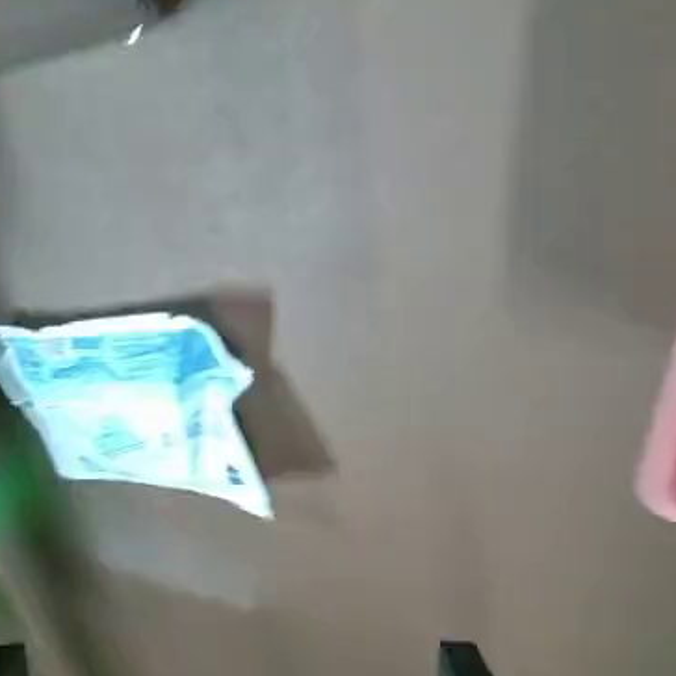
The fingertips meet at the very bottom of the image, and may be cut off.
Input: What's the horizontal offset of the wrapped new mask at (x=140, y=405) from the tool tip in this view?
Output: 8.3cm to the left
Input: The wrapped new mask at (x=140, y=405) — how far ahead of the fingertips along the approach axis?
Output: 31.6cm
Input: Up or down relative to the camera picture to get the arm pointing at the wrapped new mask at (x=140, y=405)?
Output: up
